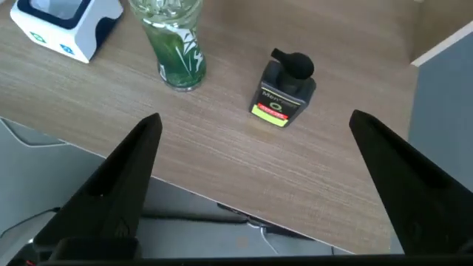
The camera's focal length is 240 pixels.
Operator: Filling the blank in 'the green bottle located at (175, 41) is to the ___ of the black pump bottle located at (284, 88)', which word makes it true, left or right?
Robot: Left
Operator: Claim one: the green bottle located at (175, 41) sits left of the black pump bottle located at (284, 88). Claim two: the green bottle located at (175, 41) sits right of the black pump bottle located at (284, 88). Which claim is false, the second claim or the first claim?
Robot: The second claim
